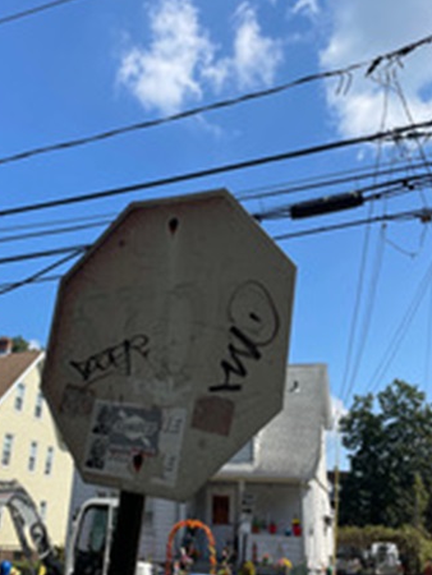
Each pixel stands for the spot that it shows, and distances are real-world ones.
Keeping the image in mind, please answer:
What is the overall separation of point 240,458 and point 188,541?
3.79m

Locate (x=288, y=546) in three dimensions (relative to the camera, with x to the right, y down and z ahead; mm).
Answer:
(2687, 9679, 22807)

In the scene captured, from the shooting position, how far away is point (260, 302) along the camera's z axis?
1.91 m

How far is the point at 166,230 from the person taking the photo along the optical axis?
6.84ft

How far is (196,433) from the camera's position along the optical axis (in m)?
1.81

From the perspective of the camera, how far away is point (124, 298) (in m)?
2.05

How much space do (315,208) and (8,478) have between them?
24.6m

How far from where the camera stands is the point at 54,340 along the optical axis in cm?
209

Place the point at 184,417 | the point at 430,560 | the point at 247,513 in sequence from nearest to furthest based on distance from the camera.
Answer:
the point at 184,417 < the point at 247,513 < the point at 430,560

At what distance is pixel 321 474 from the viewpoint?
93.8ft

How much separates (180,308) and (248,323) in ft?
0.76

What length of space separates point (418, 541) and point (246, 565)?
13.2 m

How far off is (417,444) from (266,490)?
1408 inches

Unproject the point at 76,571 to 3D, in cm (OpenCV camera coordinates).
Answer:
(-295, 600, 1264)

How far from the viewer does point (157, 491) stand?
1.79 metres

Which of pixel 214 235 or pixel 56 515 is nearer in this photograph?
pixel 214 235

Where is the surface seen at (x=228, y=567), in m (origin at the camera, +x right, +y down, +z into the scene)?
(0.42, 9.84, 21.29)

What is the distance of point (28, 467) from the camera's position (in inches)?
1168

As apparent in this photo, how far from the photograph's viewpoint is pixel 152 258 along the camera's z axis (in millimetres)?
2071

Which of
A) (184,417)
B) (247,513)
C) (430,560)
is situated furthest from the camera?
(430,560)

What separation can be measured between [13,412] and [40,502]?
200 inches

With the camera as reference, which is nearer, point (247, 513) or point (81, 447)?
point (81, 447)

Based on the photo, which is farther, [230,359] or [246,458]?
[246,458]
